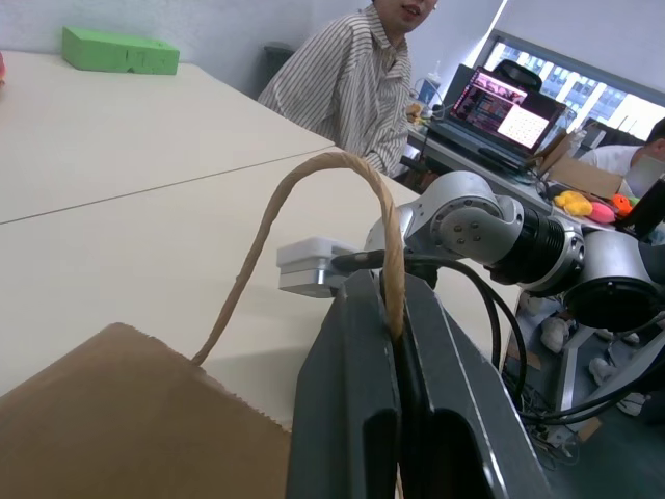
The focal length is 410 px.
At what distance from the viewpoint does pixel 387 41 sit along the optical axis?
0.977 metres

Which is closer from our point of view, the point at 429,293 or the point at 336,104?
the point at 429,293

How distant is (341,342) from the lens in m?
0.065

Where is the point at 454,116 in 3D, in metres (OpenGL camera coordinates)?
(0.321, 0.351, -1.086)

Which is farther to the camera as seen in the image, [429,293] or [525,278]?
[525,278]

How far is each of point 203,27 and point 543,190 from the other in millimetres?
883

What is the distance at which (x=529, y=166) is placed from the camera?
103.9 centimetres

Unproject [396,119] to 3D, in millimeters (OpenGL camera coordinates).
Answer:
(163, 339, -1068)

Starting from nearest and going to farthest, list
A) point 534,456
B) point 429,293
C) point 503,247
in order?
1. point 534,456
2. point 429,293
3. point 503,247

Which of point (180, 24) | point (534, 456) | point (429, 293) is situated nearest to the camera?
point (534, 456)

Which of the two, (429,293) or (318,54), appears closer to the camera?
(429,293)

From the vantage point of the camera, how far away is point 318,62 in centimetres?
97.8

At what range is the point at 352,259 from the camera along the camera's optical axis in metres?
0.242

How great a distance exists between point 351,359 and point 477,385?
0.062ft

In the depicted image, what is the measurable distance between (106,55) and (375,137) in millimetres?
637

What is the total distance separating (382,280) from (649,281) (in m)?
0.301

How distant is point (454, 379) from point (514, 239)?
265 mm

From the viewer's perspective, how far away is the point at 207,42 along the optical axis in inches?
34.25

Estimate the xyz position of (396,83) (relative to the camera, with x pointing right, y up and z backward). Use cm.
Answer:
(15.9, 42.1, -104.1)

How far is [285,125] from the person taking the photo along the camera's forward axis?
0.798m

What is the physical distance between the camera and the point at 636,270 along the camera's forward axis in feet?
0.963

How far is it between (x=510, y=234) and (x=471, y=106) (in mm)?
883

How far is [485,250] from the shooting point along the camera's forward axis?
30.5cm
